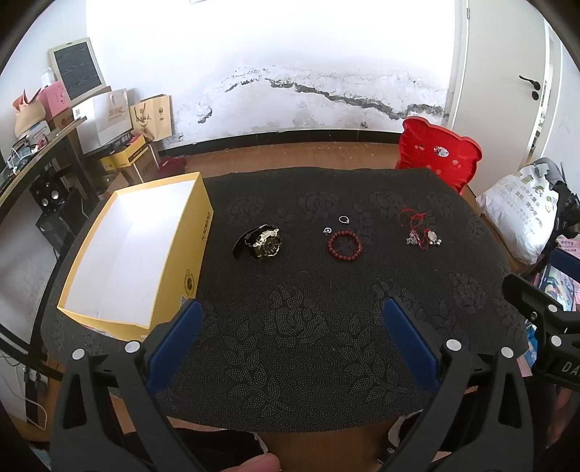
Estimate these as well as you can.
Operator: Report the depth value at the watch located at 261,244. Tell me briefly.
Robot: The watch located at 261,244 sits about 36.5 centimeters away.
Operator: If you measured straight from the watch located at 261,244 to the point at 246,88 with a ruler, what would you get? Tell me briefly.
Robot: It's about 145.4 centimeters.
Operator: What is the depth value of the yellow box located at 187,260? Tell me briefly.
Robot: 32.7 centimeters.
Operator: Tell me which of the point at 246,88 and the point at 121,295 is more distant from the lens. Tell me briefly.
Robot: the point at 246,88
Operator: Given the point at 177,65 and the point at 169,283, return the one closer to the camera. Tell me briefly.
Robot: The point at 169,283 is closer to the camera.
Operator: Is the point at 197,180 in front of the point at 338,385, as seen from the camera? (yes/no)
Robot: no
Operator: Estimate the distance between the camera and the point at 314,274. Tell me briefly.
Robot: Roughly 36.7 centimeters.
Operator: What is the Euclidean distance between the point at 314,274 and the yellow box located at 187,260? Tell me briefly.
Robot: It's about 20.8 centimeters.
